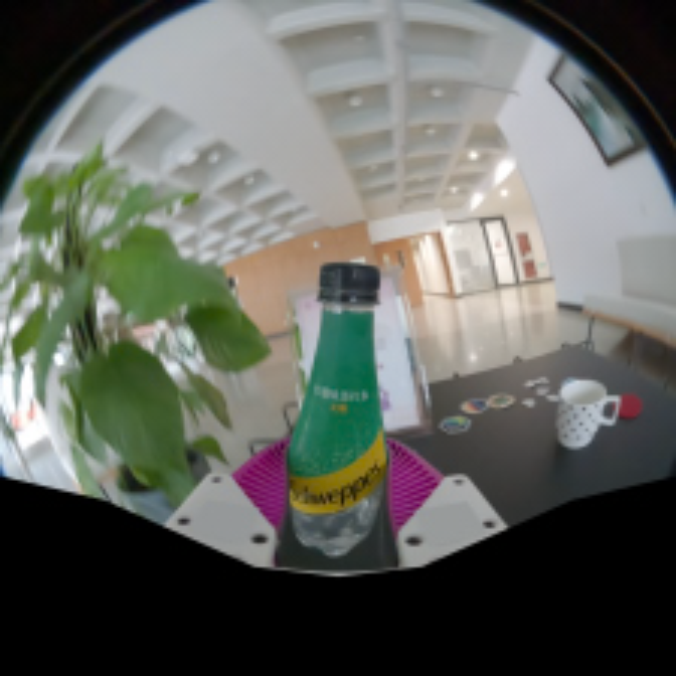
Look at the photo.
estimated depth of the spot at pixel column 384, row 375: 0.49 m
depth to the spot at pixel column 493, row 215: 6.68 m
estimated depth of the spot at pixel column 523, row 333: 2.26 m
